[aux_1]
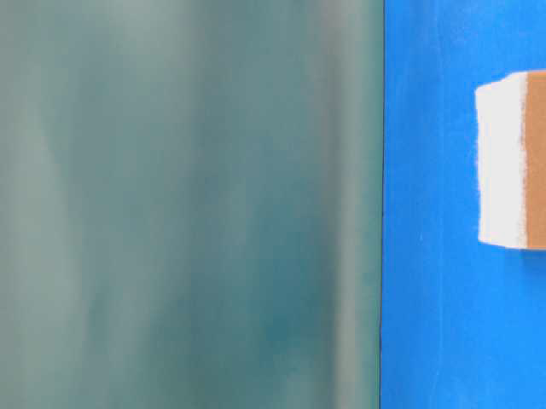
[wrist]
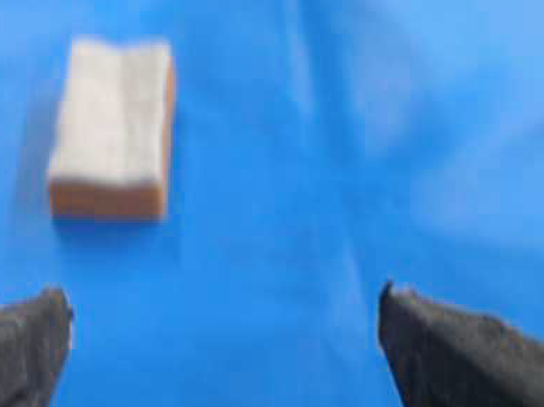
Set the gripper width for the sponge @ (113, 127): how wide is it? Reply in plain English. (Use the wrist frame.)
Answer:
The true width of the sponge @ (113, 127) is 5.6 cm.
